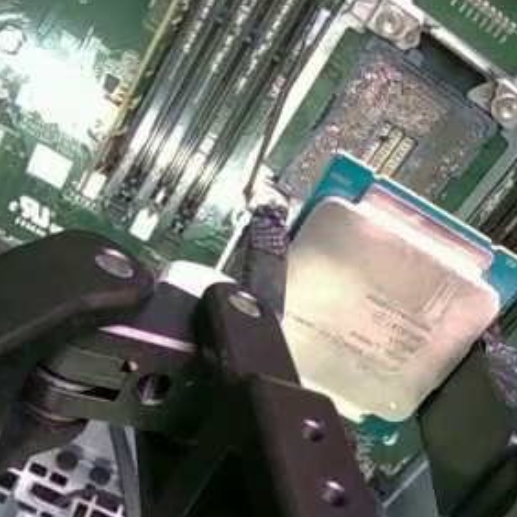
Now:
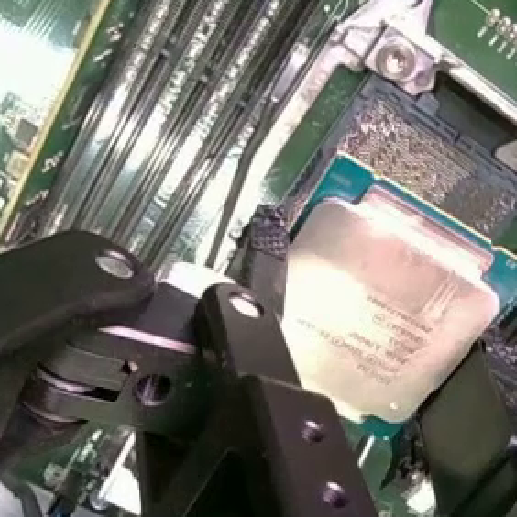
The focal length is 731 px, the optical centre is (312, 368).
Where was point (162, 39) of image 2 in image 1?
[216, 10]
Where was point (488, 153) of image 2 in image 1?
[461, 94]
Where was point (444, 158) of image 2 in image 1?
[428, 98]
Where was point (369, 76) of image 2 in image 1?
[370, 35]
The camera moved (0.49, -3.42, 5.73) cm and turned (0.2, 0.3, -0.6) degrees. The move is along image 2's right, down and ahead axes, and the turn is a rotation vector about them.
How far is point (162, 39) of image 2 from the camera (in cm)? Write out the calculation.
Match in image 1: (216, 10)
Lens distortion: small
Corrected for the turn = (216, 10) rotated by (-0.2, -0.3, 0.6) degrees = (216, 12)
Parallax in x = 216 - 162 = 54 px
Pixels from centre = 216 - 312 = -96 px
Depth = (focal length * move right - pixels from centre * move ahead) / parallax = (731 * 0.49 - (-96) * 5.73) / 54 = (358.19 - (-550.08)) / 54 = 908.27 / 54 = 16.8 cm
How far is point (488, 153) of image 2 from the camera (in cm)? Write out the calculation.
Match in image 1: (461, 94)
Lens distortion: small
Corrected for the turn = (461, 94) rotated by (-0.2, -0.3, 0.6) degrees = (460, 99)
Parallax in y = 99 - 153 = -54 px
Pixels from centre = 99 - 368 = -269 px
Depth = (focal length * move down - pixels from centre * move ahead) / parallax = (731 * (-3.42) - (-269) * 5.73) / (-54) = (-2500.02 - (-1541.37)) / (-54) = -958.65 / (-54) = 17.8 cm
